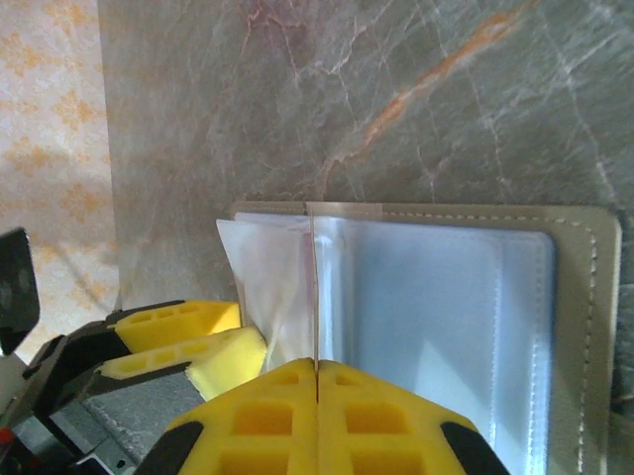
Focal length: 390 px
- Tell me which of the spot at pixel (490, 31) and the spot at pixel (282, 41) sits nearer to the lens. Tell me briefly.
- The spot at pixel (490, 31) sits closer.
- For the log: distance between the spot at pixel (215, 123) and the spot at pixel (430, 417)? A rough figure will do. Tell me briefly.
- My estimate is 8 in.
- Estimate depth: the spot at pixel (215, 123). A rough figure will do. Tell me briefly.
- About 9 in from the camera.
- More than 8.7 in between the camera and the spot at pixel (516, 421)? True or false?
- false
- Report the point-to-point distance between the spot at pixel (490, 31) and the spot at pixel (516, 421). A rough figure will do. Tell me briefly.
- 4 in or so.
